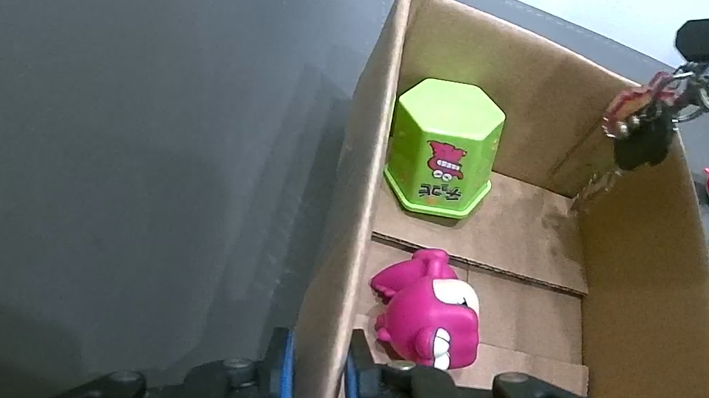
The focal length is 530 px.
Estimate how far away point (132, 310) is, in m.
0.16
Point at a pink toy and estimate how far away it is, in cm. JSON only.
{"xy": [430, 317], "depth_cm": 20.3}
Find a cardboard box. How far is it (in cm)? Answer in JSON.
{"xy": [596, 301], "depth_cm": 25.6}
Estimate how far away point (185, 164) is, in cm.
18.1
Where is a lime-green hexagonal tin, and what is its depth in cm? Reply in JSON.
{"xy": [446, 132], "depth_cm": 23.2}
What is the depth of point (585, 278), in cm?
27.1
